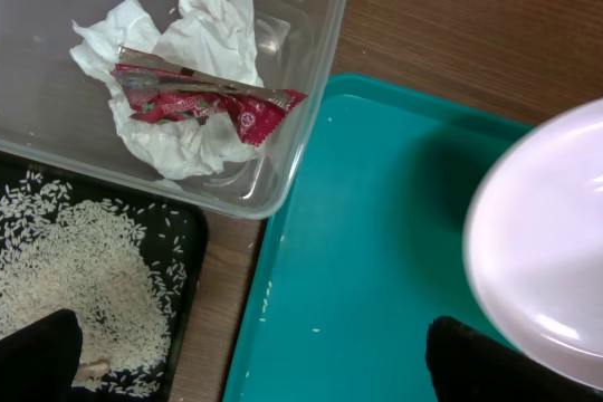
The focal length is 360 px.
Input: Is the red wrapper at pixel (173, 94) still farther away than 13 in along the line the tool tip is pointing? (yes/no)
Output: no
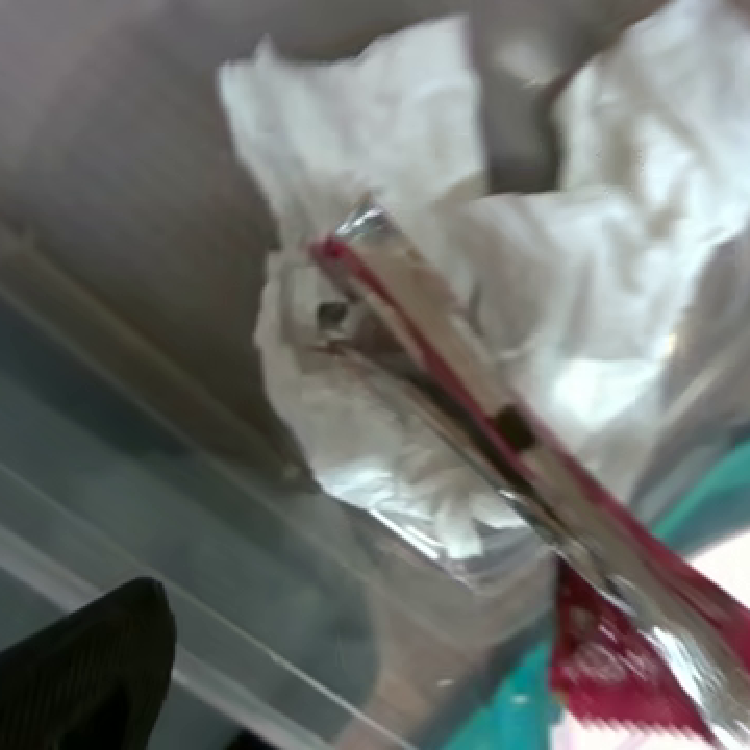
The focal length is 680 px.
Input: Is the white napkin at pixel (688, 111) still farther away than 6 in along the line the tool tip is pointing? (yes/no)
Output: no
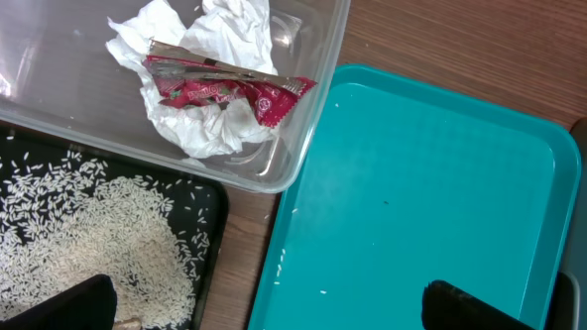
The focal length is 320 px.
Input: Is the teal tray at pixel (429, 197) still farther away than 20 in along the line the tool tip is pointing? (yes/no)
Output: no
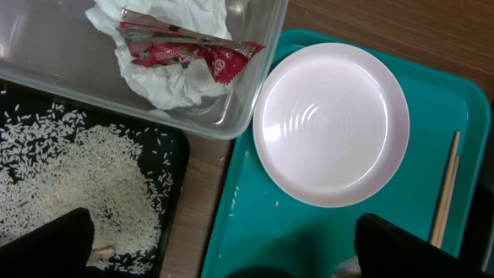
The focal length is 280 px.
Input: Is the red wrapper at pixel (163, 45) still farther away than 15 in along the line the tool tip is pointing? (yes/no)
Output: no
